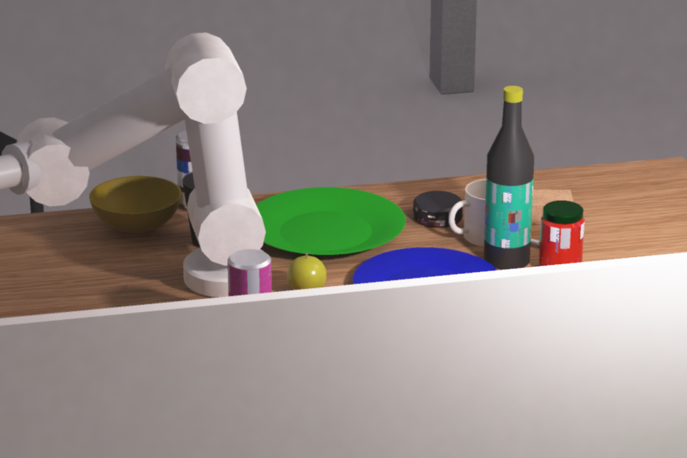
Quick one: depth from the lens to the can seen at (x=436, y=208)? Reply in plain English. Relative to the camera, the can seen at (x=436, y=208) sits at a depth of 3.41m.
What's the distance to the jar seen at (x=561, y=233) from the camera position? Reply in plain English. The z-distance from the camera to the jar seen at (x=561, y=233) is 3.20m.
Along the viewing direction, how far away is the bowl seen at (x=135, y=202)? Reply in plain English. The camera sees the bowl seen at (x=135, y=202) at a depth of 3.48m.
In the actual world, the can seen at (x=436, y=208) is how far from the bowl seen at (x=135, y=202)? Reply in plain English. Measured point to point, the can seen at (x=436, y=208) and the bowl seen at (x=135, y=202) are 0.52m apart.
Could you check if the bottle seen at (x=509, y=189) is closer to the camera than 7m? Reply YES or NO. YES
